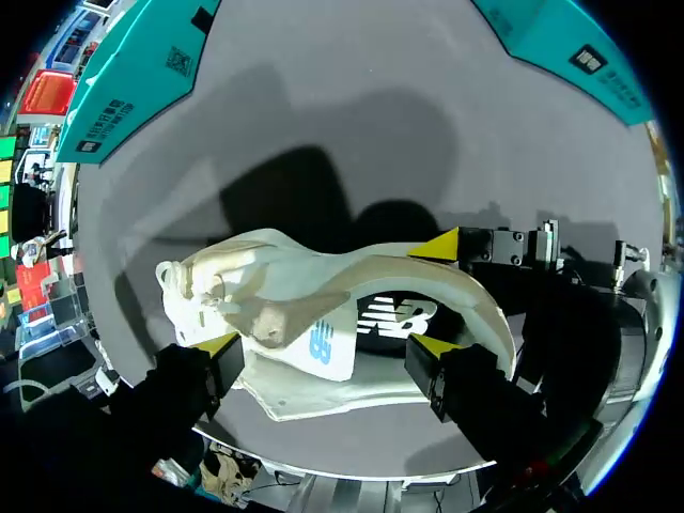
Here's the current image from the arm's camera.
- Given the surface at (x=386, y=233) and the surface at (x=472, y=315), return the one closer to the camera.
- the surface at (x=472, y=315)
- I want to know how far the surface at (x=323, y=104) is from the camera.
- 6.8 in
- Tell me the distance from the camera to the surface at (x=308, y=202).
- 7.5 in
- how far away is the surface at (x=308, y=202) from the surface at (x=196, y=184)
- 5.5 in
